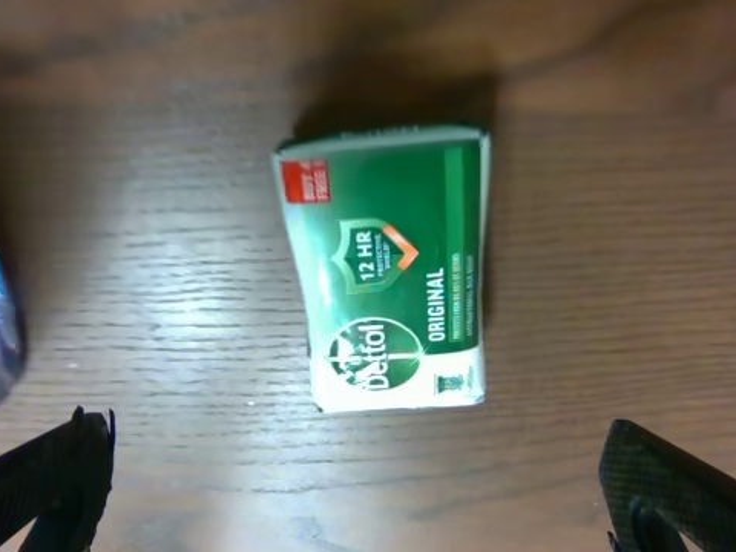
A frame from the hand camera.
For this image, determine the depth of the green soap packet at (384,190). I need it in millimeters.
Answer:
126 millimeters.
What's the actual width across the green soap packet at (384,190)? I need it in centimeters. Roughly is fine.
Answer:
5 centimeters.
